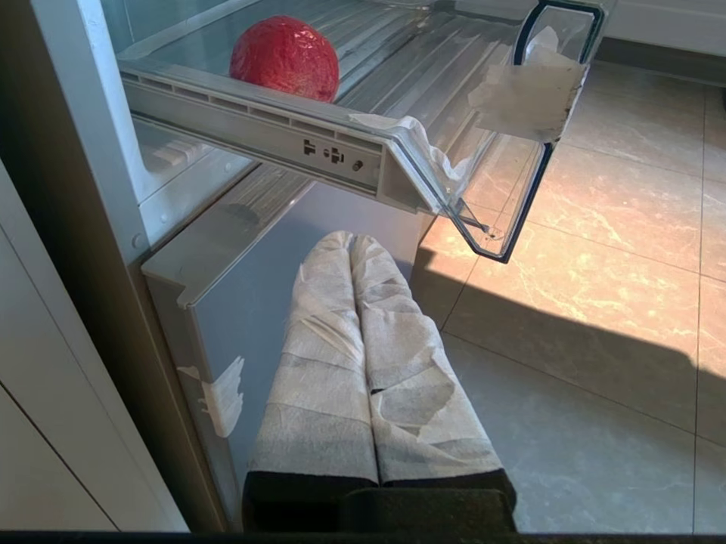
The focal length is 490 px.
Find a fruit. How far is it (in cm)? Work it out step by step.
Position in the image: (284, 57)
Edges: (237, 41), (338, 67)
Apparent size = √((338 - 237)² + (67 - 41)²) = 104 px
True size ≈ 7.1 cm
Depth = focal length × true size / apparent size = 490 × 7.1 / 104 = 33.5 cm
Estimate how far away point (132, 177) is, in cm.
31.5
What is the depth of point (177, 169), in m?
0.352
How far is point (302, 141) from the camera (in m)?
0.288
